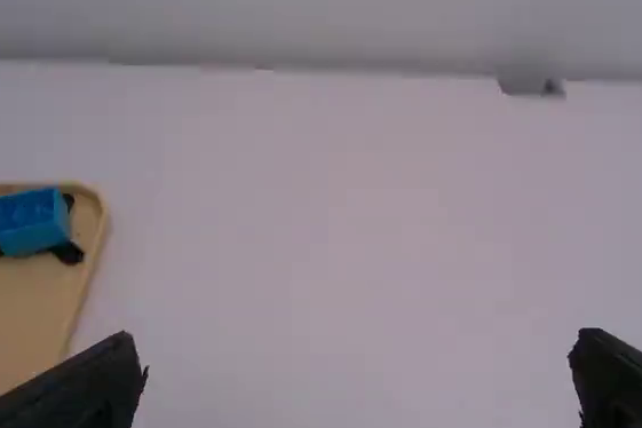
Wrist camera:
Prompt: How far is the blue block from the end of the gripper fingers?
[A] 26 mm [B] 120 mm [C] 55 mm [D] 258 mm
Response: [D]

Prompt: How far left or right of the fingertips is the wooden tray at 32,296?
[A] 187 mm to the right [B] 187 mm to the left
Response: [B]

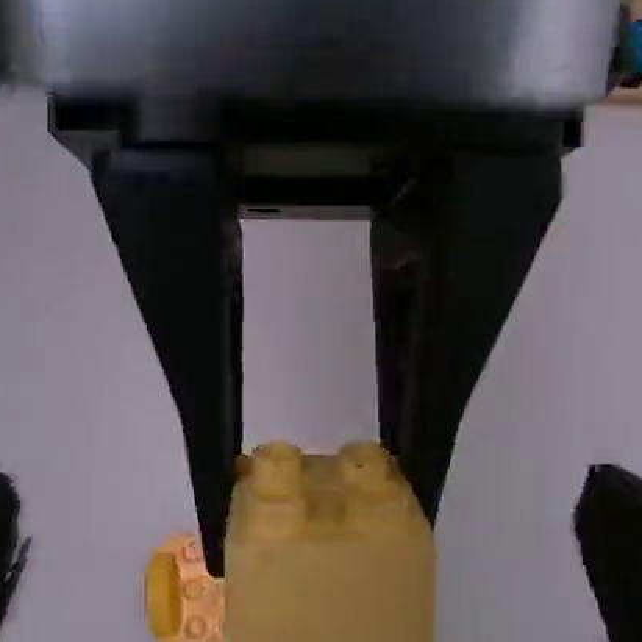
Prompt: How far is the pale yellow block at 331,556 from the end of the gripper fingers?
Response: 9 mm

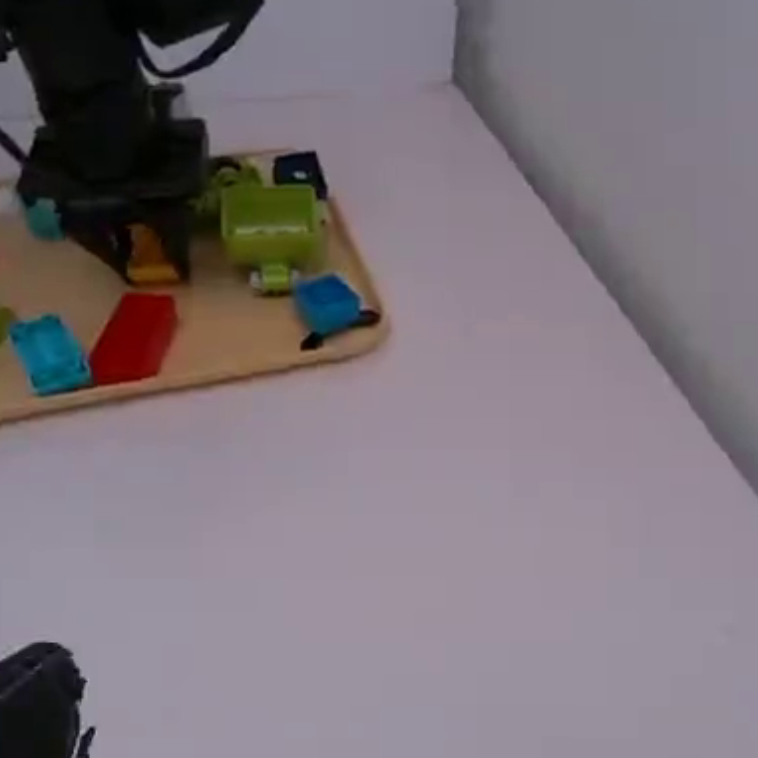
Prompt: How far is the wooden tray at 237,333 from the end of the gripper fingers?
[A] 92 mm [B] 443 mm [C] 970 mm [D] 202 mm
Response: [B]

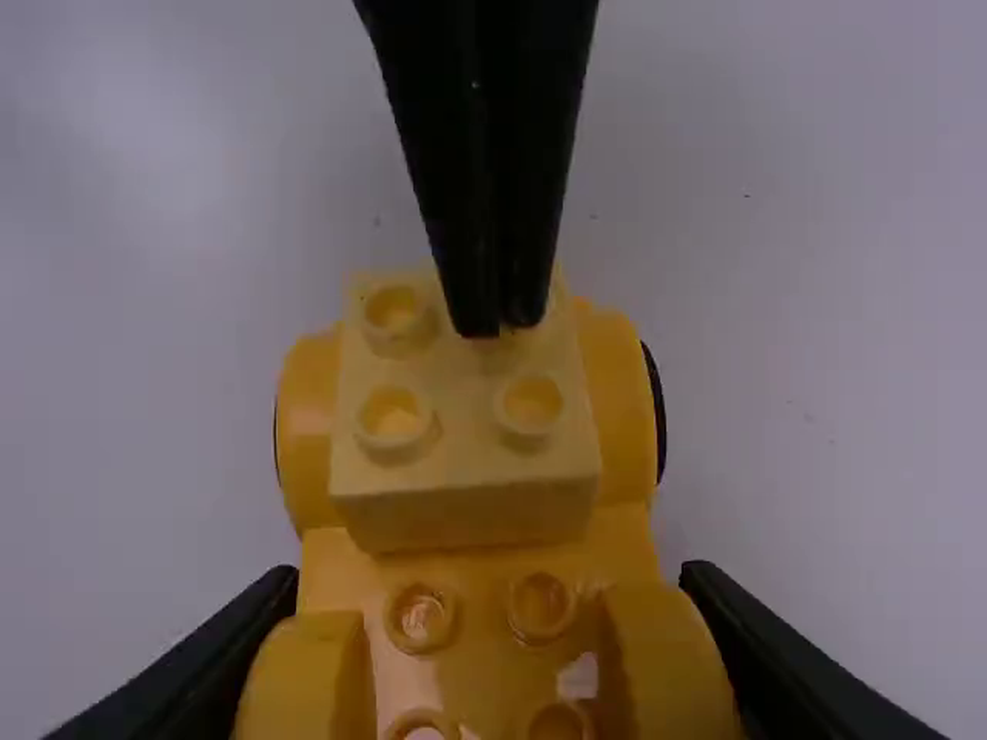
Prompt: How far is the pale yellow block at 464,440 from the end of the gripper fingers?
[A] 50 mm [B] 71 mm [C] 35 mm [D] 24 mm
Response: [C]

